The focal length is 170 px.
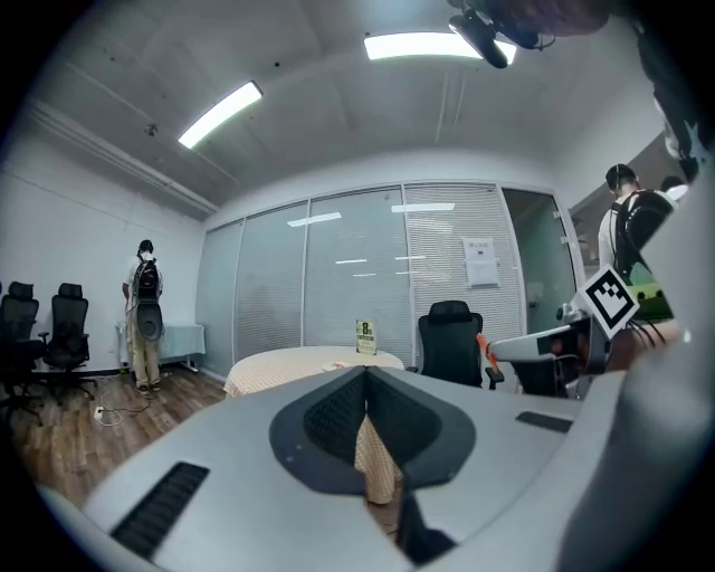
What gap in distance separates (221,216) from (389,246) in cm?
277.9

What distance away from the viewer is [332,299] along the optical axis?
164.8 cm

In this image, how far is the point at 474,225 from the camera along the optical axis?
4.785 feet

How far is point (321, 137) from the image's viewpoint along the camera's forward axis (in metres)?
2.025

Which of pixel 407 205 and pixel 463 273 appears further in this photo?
pixel 407 205

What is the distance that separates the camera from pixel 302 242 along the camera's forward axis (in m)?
1.820

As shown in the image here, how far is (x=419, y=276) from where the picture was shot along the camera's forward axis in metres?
1.506

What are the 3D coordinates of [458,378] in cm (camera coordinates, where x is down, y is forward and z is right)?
(72.2, 110.3, 77.4)

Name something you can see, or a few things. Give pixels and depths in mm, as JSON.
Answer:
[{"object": "small sign", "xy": [364, 335], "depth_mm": 1199}]

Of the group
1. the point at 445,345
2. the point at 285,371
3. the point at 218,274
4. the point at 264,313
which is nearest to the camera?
the point at 285,371

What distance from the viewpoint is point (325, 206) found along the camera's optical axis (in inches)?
72.37

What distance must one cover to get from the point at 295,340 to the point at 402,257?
1.374 meters

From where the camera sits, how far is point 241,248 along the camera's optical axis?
2026 mm

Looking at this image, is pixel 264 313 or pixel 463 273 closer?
pixel 463 273

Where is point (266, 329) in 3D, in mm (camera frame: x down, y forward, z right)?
(498, 1755, -1056)

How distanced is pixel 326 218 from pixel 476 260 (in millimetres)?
1618

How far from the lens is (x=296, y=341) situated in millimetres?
1656

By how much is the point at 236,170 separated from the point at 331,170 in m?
1.986
